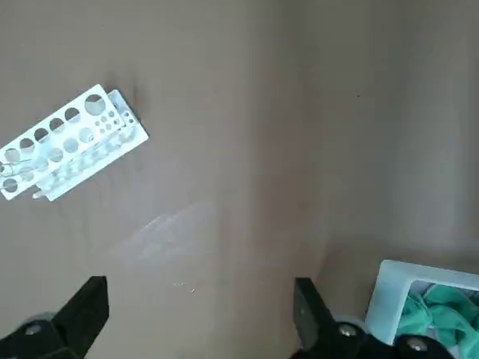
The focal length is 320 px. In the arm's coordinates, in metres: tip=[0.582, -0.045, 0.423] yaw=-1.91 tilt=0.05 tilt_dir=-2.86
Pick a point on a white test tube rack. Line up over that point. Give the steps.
White test tube rack: at (59, 155)
Where the gripper would land: (212, 168)
Offset right in the picture ~ -0.226 m
Offset up in the picture ~ 0.036 m
Picture right, in the arm's axes = (cos(yaw), sin(yaw)) = (cos(-1.91), sin(-1.91)) = (-0.333, -0.943)
Picture up, in the arm's axes = (-sin(yaw), cos(yaw)) = (0.943, -0.333)
Move = offset right * picture right + offset up * picture up = -0.226 * (-0.333, -0.943) + 0.036 * (0.943, -0.333) = (0.109, 0.201) m
Target = tip + move = (0.582, -0.045) + (0.109, 0.201) = (0.691, 0.156) m
Length of the move = sqrt(0.109**2 + 0.201**2) = 0.229 m
Already lined up (within 0.02 m)? 0.229 >= 0.02, so no
